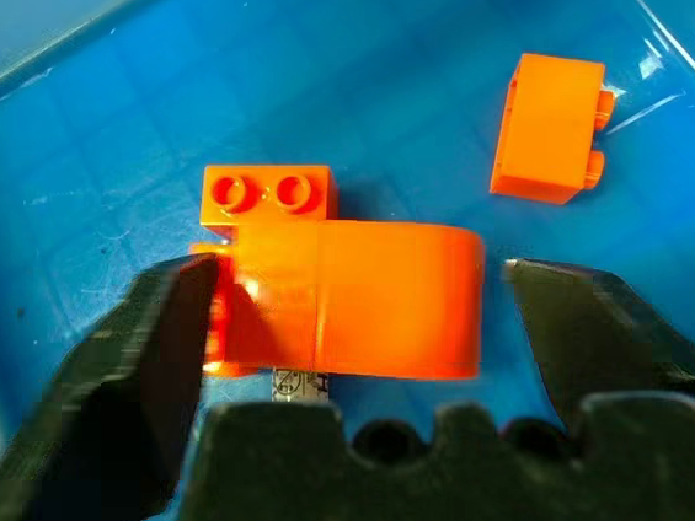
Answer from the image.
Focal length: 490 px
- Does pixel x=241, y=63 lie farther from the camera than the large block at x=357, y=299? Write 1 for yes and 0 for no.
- 1
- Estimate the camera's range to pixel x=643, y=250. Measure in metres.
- Roughly 0.117 metres
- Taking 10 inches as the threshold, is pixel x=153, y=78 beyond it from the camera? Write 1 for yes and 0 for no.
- 0
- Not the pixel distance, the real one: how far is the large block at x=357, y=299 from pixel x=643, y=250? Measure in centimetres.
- Roughly 7.4 centimetres
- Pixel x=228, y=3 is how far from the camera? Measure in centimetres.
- Roughly 14.3 centimetres
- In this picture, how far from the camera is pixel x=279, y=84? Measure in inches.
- Roughly 5.4 inches
